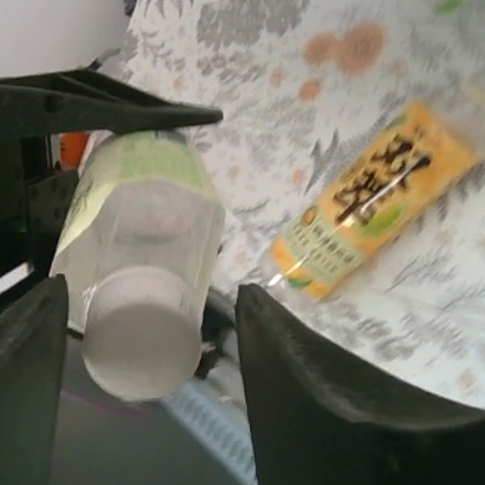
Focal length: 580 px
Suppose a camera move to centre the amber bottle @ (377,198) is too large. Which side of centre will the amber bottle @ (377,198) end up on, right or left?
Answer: left
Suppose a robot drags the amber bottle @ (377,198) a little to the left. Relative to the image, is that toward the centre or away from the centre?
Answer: toward the centre
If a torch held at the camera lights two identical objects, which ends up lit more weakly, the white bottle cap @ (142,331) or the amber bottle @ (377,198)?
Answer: the amber bottle
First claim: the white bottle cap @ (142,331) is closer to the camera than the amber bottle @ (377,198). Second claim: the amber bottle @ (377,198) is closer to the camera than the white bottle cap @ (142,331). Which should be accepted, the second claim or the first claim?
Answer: the first claim
